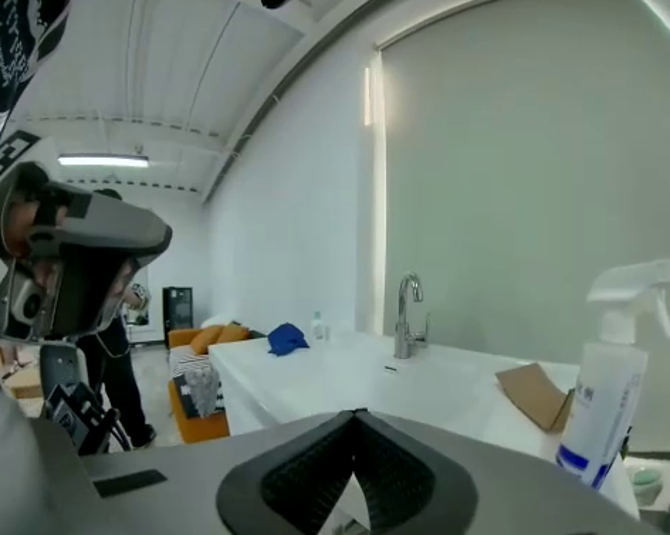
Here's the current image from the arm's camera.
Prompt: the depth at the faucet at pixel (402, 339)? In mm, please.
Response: 590 millimeters

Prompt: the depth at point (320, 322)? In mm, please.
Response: 864 millimeters

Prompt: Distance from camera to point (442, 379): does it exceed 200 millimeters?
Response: yes

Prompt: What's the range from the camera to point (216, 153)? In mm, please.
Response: 2517 millimeters

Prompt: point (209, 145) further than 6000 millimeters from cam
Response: no

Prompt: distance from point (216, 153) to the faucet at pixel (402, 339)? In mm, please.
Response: 3104 millimeters

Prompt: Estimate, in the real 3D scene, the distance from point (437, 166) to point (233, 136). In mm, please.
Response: 2441 millimeters

